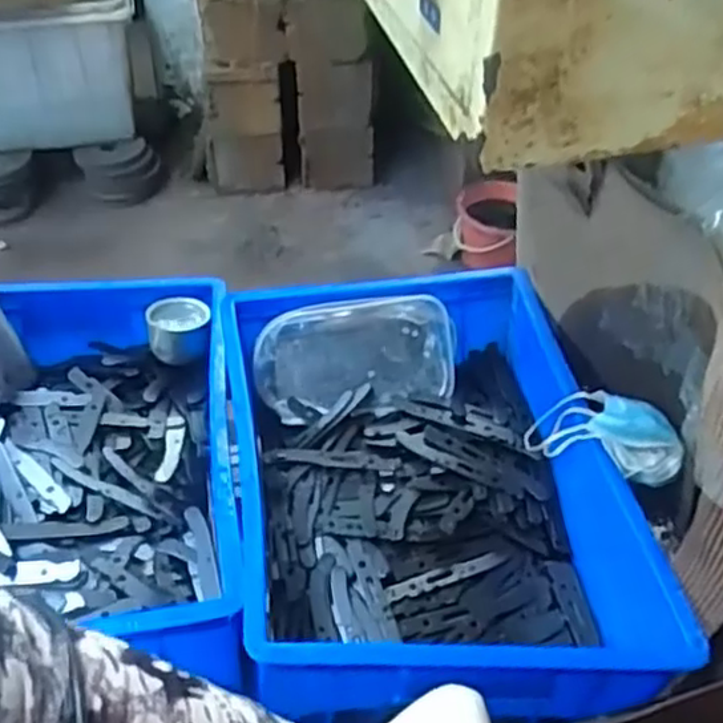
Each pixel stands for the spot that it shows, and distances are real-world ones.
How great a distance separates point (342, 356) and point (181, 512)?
0.717ft

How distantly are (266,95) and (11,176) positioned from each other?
706 millimetres

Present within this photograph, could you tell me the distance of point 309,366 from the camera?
0.80 m

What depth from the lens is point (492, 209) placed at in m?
2.14

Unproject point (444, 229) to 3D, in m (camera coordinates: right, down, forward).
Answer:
(0.223, -0.357, 2.217)

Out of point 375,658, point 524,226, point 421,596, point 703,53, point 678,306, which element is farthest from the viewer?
point 524,226

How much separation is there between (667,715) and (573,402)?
0.812ft

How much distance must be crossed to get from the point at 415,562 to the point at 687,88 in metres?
0.42

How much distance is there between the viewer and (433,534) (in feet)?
2.34

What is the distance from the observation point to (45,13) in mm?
1822

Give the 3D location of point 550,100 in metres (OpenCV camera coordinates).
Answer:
(0.101, -0.139, 0.439)

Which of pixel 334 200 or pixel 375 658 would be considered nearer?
pixel 375 658

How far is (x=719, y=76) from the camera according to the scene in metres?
0.45

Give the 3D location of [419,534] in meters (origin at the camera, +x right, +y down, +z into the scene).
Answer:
(0.050, 0.150, 0.712)

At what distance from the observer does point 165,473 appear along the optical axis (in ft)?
2.35

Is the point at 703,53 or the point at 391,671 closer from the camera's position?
the point at 703,53

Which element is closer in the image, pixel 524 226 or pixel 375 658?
pixel 375 658

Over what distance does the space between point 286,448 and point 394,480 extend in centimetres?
10.3

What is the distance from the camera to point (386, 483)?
73.9 cm

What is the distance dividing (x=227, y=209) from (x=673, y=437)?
68.88 inches

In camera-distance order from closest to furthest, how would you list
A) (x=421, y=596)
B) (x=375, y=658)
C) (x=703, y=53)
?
(x=703, y=53) → (x=375, y=658) → (x=421, y=596)

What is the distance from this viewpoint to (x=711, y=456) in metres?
0.52

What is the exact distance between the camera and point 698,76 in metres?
0.45
